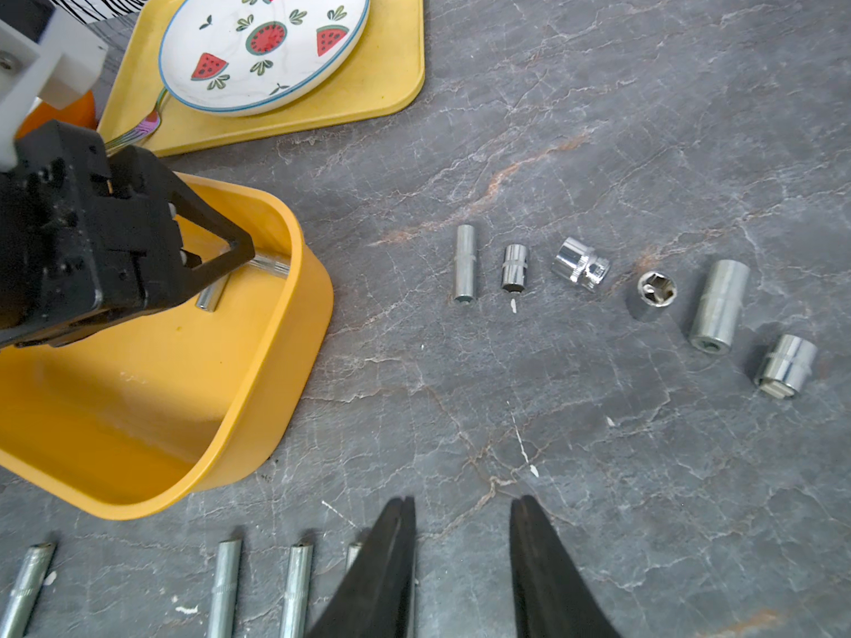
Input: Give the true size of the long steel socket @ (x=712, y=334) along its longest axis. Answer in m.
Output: 0.05
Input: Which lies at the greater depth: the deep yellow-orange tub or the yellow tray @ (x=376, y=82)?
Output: yellow tray
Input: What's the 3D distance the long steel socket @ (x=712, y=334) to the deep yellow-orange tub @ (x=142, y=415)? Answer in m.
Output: 0.35
